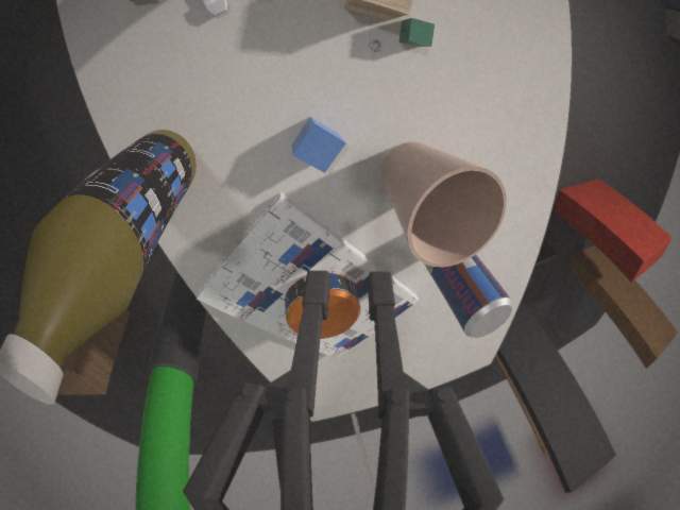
Of the two, the can at (473, 295) and the surface at (540, 364), which one is farther back?
Of the can at (473, 295) and the surface at (540, 364), the more remote from the camera is the surface at (540, 364).
Of the two, the cup at (448, 207) and the block at (417, 32), which one is farther back?
Of the cup at (448, 207) and the block at (417, 32), the more remote from the camera is the cup.
Of the two, the nut at (378, 41) and the bottle at (92, 257), which one is farther back?
Of the nut at (378, 41) and the bottle at (92, 257), the more remote from the camera is the nut.
